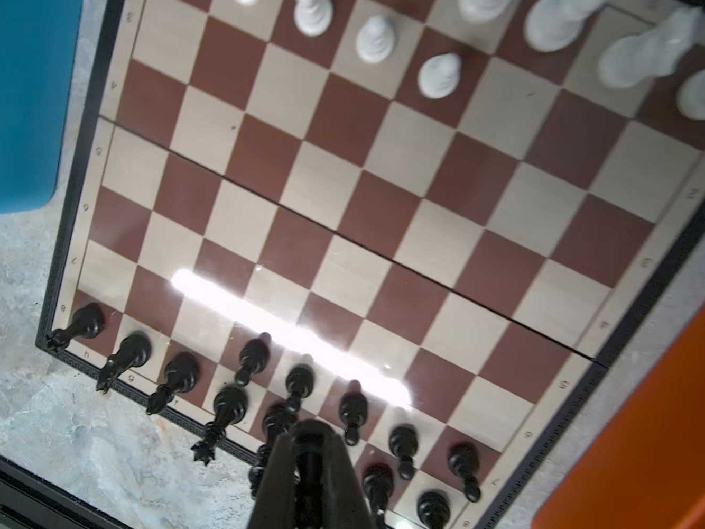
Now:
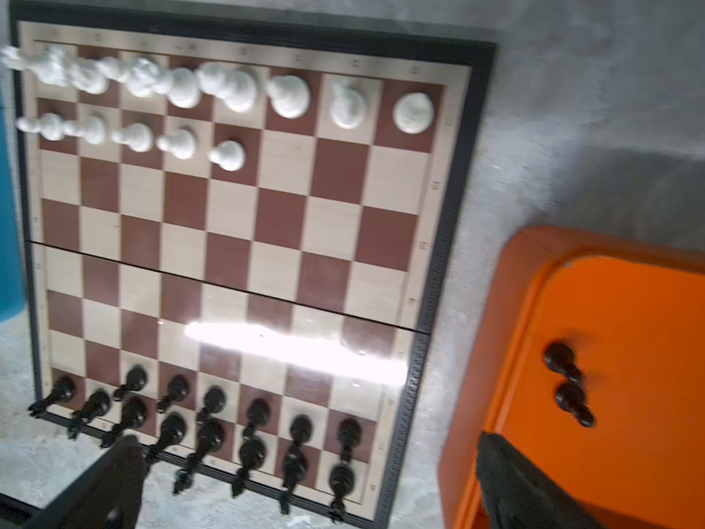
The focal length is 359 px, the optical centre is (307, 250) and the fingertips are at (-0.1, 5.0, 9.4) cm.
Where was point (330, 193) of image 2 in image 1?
[551, 165]
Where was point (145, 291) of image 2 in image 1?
[247, 224]
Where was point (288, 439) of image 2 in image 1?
[381, 449]
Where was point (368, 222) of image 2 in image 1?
[587, 216]
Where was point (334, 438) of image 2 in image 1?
[442, 461]
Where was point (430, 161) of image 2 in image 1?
[698, 161]
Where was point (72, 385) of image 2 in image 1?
[101, 318]
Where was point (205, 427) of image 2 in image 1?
[281, 414]
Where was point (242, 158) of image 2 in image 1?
[453, 87]
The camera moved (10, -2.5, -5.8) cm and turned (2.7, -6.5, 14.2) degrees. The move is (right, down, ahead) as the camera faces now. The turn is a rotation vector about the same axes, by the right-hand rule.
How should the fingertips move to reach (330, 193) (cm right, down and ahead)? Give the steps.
Same point in image 1: (551, 165)
Lens distortion: small
Corrected for the turn = (551, 165) rotated by (-2.7, 6.5, -14.2) degrees = (582, 110)
Shift in x = 582 - 330 = 252 px
Pixels from centre = 582 - 307 = 275 px
Depth = (focal length * move right - pixels from centre * move ahead) / shift = (359 * 10 - 275 * (-5.8)) / 252 = (3590 - (-1595)) / 252 = 5185 / 252 = 20.6 cm
Right of the camera ≈ 1.3 cm
Down from the camera ≈ -3.1 cm
Offset = (right, down, depth) - fingertips = (1.3, -3.1, 20.6) - (-0.1, 5.0, 9.4) = (1.4, -8.1, 11.2) cm
Between the fingers? no
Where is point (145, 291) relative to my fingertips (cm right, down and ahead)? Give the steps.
Same point in image 1: (247, 224)
Lens distortion: small
Corrected for the turn = (247, 224) rotated by (-2.7, 6.5, -14.2) degrees = (286, 251)
Shift in x = 286 - 145 = 141 px
Pixels from centre = 286 - 307 = -21 px
Depth = (focal length * move right - pixels from centre * move ahead) / shift = (359 * 10 - (-21) * (-5.8)) / 141 = (3590 - 121.8) / 141 = 3468.2 / 141 = 24.6 cm
Right of the camera = (x - centre x) * depth / focal length = (145 - 307) * 24.6 / 359 = -11.1 cm
Down from the camera = (y - centre y) * depth / focal length = (291 - 250) * 24.6 / 359 = 2.8 cm
Offset = (right, down, depth) - fingertips = (-11.1, 2.8, 24.6) - (-0.1, 5.0, 9.4) = (-11.0, -2.2, 15.2) cm
Between the fingers? no
